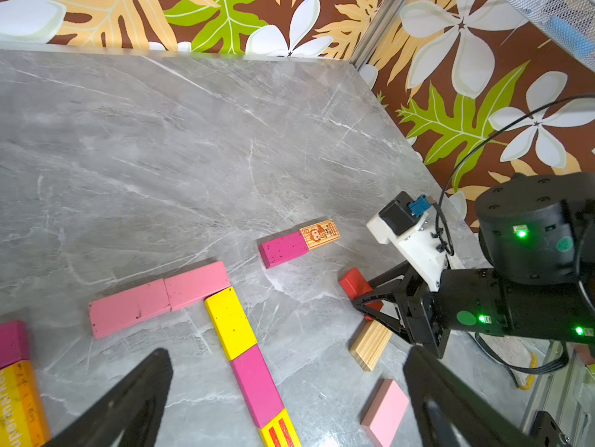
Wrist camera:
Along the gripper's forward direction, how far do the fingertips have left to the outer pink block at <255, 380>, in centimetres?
8.7

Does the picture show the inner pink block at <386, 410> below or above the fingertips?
Below

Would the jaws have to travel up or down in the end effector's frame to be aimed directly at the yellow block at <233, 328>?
down

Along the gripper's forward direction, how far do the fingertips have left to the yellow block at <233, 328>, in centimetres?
11.6

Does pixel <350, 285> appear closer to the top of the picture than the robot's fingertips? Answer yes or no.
Yes

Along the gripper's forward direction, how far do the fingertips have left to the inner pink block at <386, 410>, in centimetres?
9.8

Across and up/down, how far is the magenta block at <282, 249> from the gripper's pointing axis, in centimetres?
left by 0.6, then down by 8.2

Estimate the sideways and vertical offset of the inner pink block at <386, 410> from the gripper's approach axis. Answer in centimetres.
right by 11.2, then down by 21.7

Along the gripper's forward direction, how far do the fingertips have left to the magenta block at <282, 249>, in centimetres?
20.2

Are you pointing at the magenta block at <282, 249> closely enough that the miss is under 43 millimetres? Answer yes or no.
No

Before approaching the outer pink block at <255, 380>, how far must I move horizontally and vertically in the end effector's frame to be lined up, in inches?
left by 1.2, then down by 5.8

